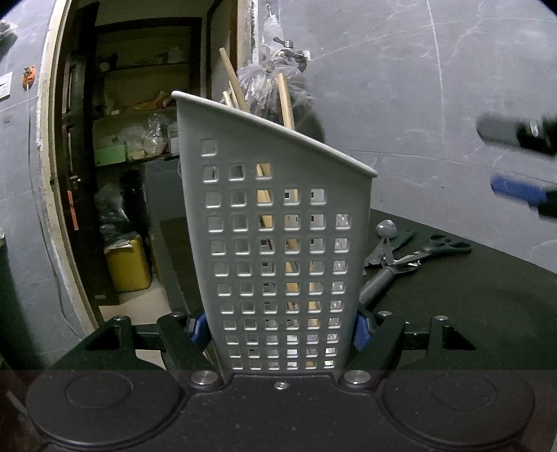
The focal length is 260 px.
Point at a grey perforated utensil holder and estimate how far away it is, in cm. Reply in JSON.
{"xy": [279, 250], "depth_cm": 9.7}
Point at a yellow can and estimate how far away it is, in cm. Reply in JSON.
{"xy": [127, 264], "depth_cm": 145.6}
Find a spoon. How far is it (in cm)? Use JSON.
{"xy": [385, 229], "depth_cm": 42.4}
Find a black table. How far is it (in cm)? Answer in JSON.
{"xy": [470, 306], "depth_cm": 22.2}
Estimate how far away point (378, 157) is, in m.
0.57
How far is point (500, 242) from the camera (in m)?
0.35
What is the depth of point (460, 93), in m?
0.35
